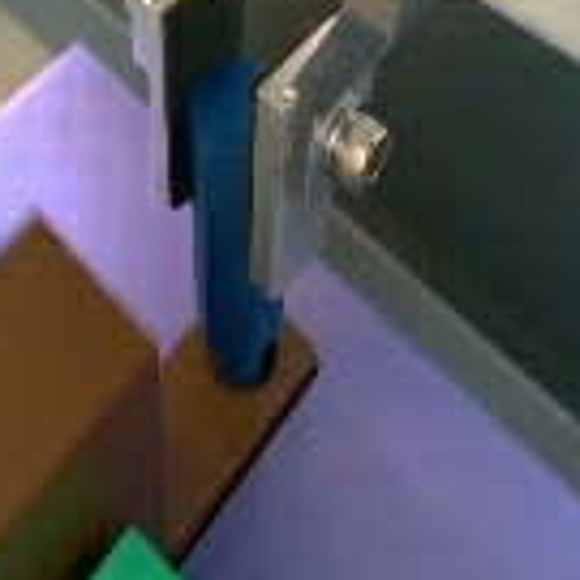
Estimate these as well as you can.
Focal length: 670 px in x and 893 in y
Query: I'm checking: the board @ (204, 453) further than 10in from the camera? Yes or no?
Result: No.
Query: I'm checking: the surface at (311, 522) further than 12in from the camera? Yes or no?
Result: No.
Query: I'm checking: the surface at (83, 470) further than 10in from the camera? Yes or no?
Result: No.
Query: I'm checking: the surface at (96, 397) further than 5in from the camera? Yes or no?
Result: No.
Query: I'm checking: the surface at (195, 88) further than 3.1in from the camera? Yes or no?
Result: Yes.
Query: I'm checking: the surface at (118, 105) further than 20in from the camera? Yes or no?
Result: No.
